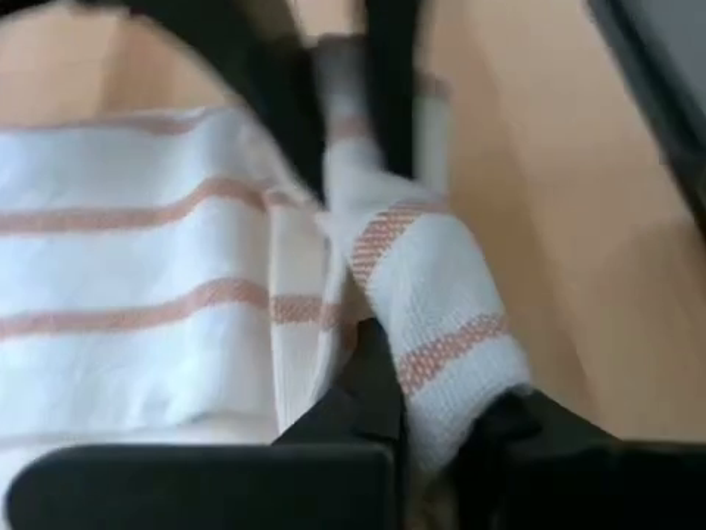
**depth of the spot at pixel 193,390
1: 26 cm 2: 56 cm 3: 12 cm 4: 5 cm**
3

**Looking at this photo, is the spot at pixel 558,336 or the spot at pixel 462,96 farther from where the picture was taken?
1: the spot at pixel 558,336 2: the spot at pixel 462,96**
2

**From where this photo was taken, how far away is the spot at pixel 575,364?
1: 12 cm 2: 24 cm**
1

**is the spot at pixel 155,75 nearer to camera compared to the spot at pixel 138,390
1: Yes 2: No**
2

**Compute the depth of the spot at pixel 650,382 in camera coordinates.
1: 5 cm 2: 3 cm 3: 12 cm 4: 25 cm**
3

